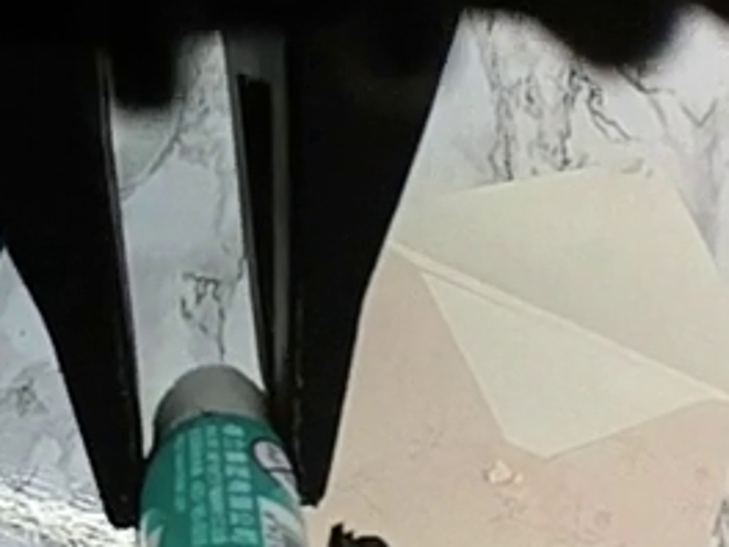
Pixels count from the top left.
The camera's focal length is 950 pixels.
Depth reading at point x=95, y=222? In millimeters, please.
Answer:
96
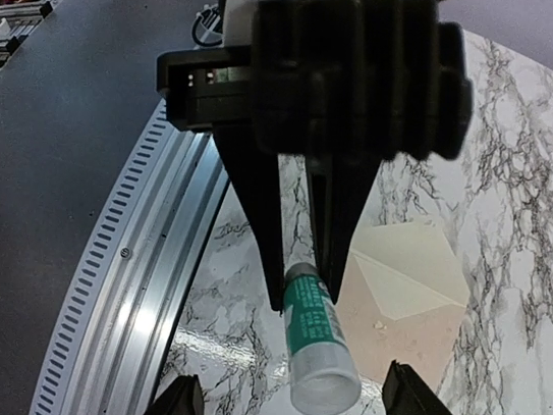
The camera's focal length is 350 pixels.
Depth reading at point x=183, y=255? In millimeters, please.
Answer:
347
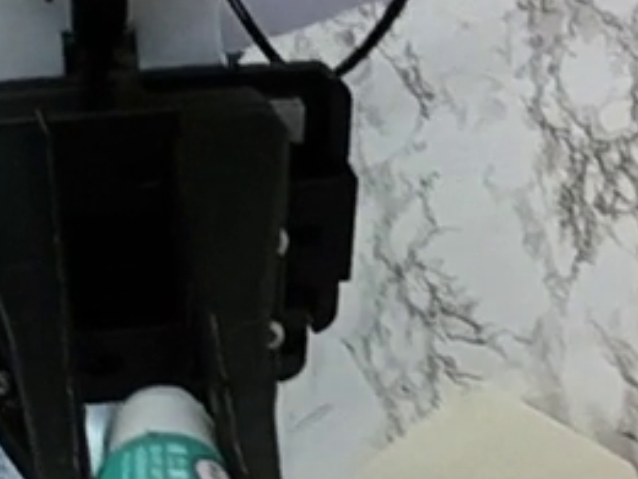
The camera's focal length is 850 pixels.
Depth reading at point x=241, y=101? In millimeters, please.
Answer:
158
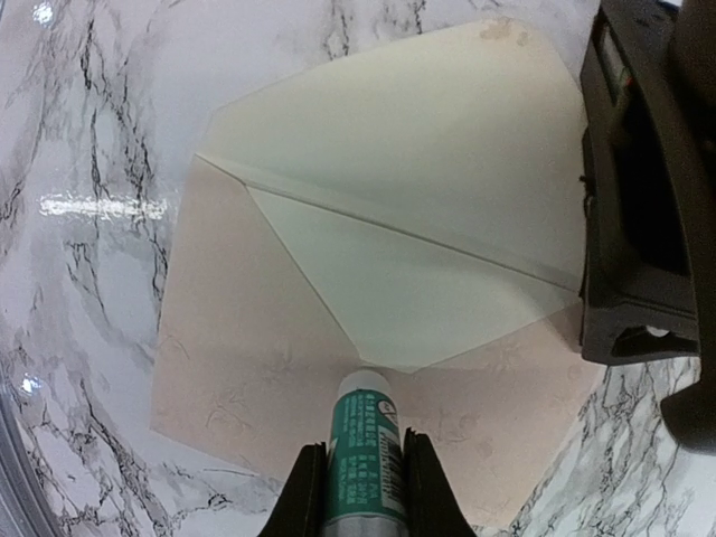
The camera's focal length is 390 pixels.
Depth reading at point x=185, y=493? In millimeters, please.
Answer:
144
